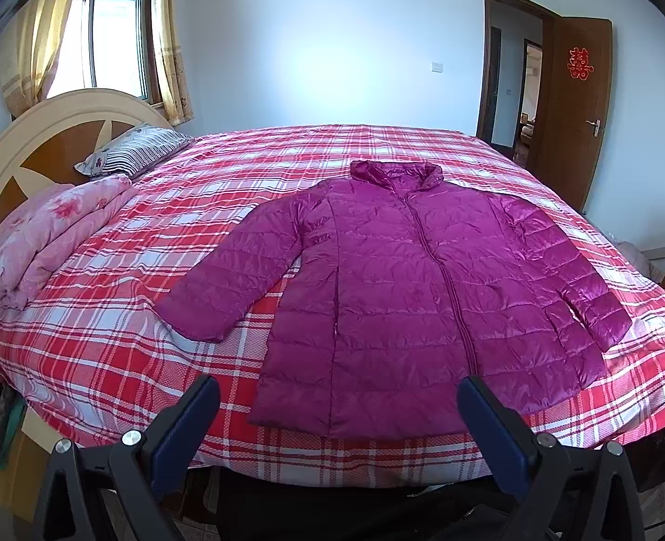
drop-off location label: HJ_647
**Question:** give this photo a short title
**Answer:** puffer jacket laid out on a bed

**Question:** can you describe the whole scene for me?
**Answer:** a purple puffer jacket is spread out on a bed covered with a red and white plaid sheet, with two dark gripper arms reaching in from the bottom. there's a striped pillow and a folded pink floral blanket near the headboard. behind the bed are a curtained window on the left and an open brown door on the right.

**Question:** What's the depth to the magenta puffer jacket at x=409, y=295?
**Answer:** 351 mm

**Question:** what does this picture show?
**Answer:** it shows a bedroom where a robot's two grippers are positioned by a purple quilted jacket lying flat on a plaid-covered bed.

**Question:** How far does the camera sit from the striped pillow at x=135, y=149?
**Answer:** 974 mm

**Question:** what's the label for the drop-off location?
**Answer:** the drop-off location label is HJ_647.

